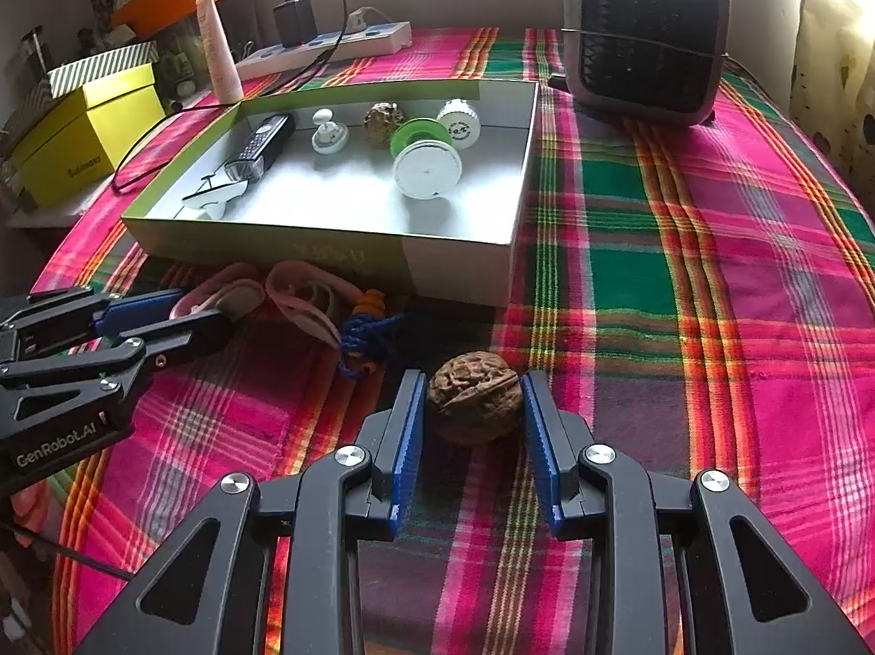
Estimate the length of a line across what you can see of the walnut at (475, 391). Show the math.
Actual size ≈ 2.9 cm
Endpoints: (475, 352), (475, 445)
Apparent size = 445 - 352 = 93 px
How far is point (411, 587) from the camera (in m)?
0.09
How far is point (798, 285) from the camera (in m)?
0.15
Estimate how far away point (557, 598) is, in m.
0.08
